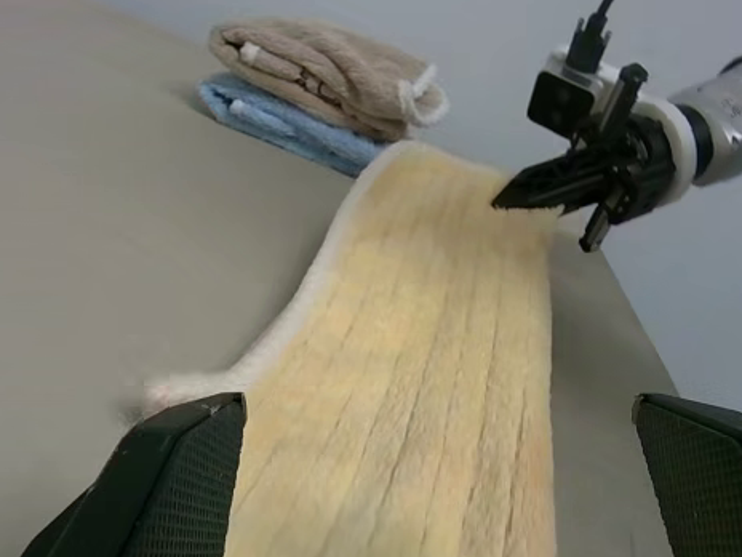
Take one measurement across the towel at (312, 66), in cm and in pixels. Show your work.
Actual size ≈ 17.7 cm
Endpoints: (213, 29), (443, 115)
Size in the image = sqrt((443 - 213)^2 + (115 - 29)^2) = 246 px
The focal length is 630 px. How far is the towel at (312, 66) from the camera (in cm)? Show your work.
Distance = focal length * actual size / size in the image = 630 * 17.7 / 246 = 45.3 cm
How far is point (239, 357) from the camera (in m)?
0.235
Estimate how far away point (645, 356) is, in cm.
40.9
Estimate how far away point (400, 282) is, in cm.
31.1
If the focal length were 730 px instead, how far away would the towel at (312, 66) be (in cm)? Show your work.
Distance = focal length * actual size / size in the image = 730 * 17.7 / 246 = 52.5 cm
